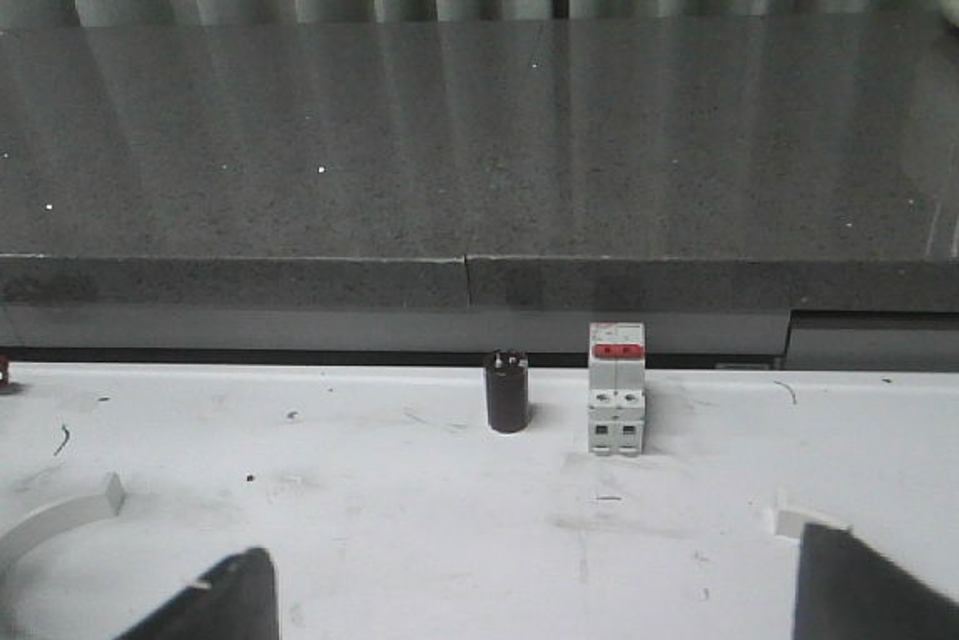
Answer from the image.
If the gripper moves 99 cm in the direction it points, is it still short of the breaker at column 617, row 343, or not? Answer: no
how far sideways is the breaker at column 617, row 343 from the tool tip
(in cm) Round it. Answer: right: 5
